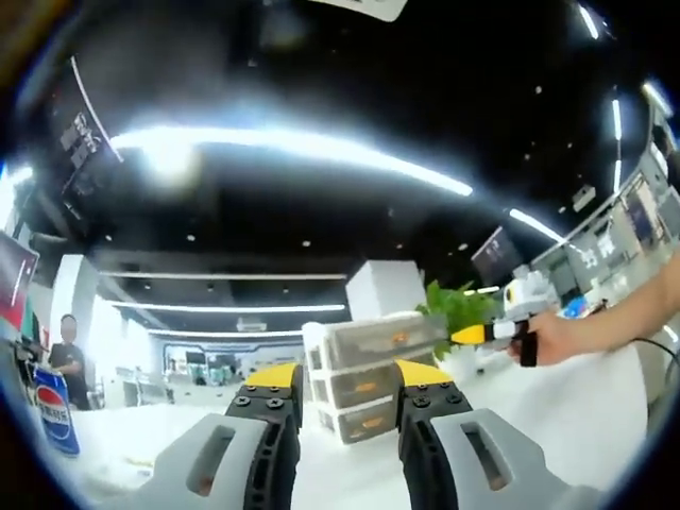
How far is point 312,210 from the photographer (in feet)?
9.38

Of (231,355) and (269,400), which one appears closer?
(269,400)

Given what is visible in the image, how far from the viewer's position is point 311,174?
240.7 centimetres

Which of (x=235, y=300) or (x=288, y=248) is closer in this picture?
(x=288, y=248)

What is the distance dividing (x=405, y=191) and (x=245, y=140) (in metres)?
2.12

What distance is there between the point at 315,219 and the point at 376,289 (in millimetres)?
1447

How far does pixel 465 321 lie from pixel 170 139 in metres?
2.24

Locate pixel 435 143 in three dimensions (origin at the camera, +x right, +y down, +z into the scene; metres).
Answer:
(1.094, -1.388, 2.318)

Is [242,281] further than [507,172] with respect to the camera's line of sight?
Yes

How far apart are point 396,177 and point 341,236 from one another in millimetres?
1197

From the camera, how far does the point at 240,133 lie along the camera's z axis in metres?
1.47

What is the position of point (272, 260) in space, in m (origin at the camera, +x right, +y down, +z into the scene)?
(-1.147, 0.032, 3.468)

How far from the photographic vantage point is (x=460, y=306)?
0.65 m

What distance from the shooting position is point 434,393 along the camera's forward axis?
70 millimetres

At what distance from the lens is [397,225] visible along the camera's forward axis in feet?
11.19

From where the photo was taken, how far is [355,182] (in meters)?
2.62

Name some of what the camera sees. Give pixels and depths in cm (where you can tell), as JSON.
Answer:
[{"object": "green plant", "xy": [460, 308], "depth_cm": 65.1}, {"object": "white table", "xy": [574, 409]}]

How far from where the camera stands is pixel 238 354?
4.60 m
